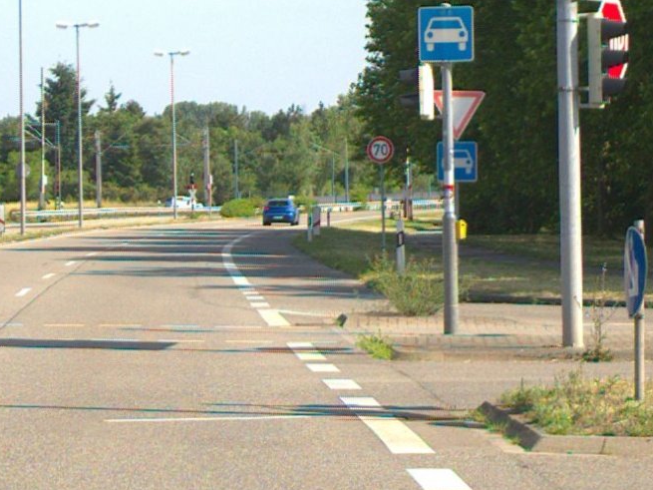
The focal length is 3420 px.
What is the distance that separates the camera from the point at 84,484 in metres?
18.1

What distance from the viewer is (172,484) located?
716 inches

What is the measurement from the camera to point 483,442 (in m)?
21.3

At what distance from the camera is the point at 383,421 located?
23.0 m

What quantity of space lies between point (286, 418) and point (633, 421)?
10.4ft

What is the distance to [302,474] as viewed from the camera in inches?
748

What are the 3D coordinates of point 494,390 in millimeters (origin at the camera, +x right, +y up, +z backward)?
(1313, -1130, -26790)

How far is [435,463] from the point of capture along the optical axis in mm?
19689

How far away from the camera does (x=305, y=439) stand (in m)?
21.4

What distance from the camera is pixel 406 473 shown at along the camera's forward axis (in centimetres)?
1919

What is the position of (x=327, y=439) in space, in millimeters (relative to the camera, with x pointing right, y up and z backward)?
(7, -1210, -21422)

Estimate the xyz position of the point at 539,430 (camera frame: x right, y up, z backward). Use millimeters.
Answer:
(1344, -1166, -21773)

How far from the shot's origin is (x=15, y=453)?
2011 cm
